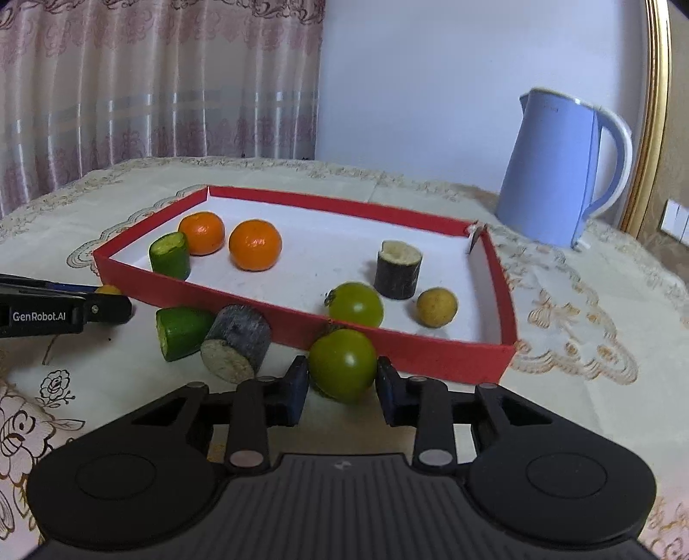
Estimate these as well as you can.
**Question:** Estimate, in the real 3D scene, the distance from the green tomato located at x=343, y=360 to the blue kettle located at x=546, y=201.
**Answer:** The 3D distance between the green tomato located at x=343, y=360 and the blue kettle located at x=546, y=201 comes to 42.5cm.

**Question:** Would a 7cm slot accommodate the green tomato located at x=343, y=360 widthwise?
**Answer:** Yes

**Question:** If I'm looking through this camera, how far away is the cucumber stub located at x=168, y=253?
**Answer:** The depth of the cucumber stub located at x=168, y=253 is 22.0cm.

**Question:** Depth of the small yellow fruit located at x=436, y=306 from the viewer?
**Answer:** Measured from the camera, the small yellow fruit located at x=436, y=306 is 21.3cm away.

